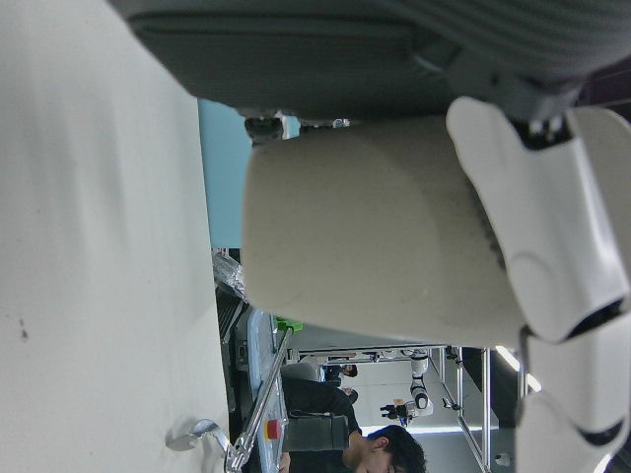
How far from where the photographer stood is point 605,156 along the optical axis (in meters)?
0.097

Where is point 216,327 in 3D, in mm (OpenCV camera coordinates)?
(-115, 106, 521)

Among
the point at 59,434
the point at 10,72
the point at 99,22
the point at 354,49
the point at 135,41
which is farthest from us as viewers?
the point at 135,41

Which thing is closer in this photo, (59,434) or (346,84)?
(346,84)

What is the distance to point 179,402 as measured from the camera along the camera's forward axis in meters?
0.393

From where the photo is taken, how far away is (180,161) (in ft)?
1.399

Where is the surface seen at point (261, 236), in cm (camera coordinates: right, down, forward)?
(-1.4, 0.0, 11.5)

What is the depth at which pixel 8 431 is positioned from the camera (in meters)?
0.191

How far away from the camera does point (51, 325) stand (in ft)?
0.734

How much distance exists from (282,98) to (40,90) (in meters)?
0.190

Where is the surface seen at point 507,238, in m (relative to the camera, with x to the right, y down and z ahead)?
(0.033, 0.001, 0.080)

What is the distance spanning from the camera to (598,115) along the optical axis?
0.101 m

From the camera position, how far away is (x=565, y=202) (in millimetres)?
71

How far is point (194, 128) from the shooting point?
0.478m

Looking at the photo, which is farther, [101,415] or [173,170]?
[173,170]

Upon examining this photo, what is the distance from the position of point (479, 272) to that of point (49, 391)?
21.4cm

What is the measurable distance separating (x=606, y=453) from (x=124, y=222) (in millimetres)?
294

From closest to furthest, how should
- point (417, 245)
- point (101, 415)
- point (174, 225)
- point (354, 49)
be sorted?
point (354, 49)
point (417, 245)
point (101, 415)
point (174, 225)

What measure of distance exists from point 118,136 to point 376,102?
258mm

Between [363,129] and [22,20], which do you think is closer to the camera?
[363,129]

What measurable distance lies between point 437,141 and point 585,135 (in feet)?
0.103

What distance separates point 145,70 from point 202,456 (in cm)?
35.5

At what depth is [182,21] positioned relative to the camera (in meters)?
0.073
